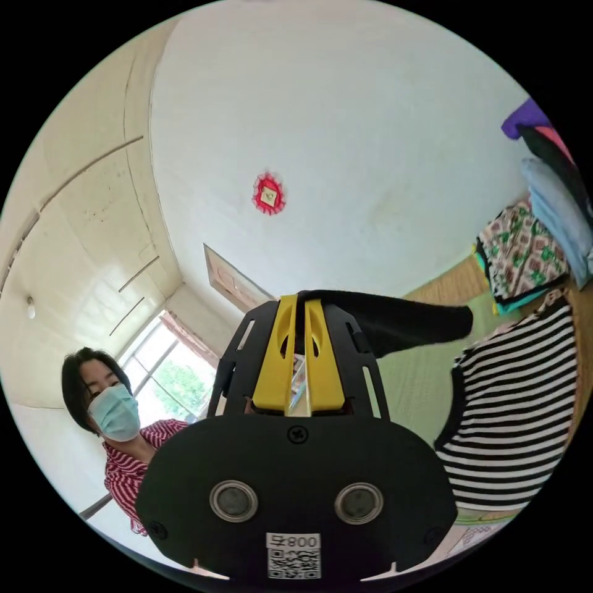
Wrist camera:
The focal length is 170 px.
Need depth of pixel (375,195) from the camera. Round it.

Roughly 82 cm from the viewpoint.

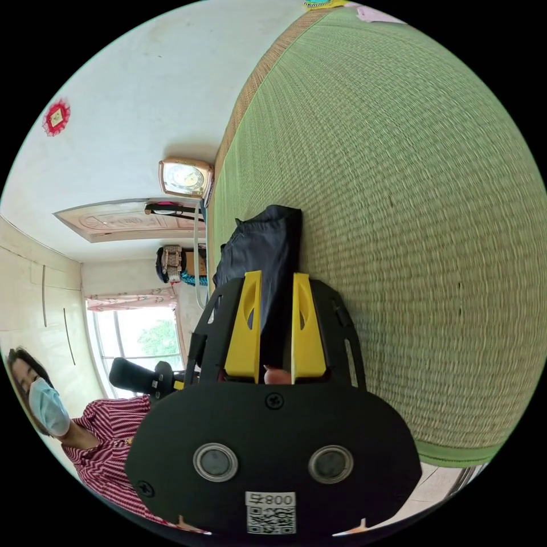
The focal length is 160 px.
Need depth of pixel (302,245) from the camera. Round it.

Roughly 21 cm from the viewpoint.

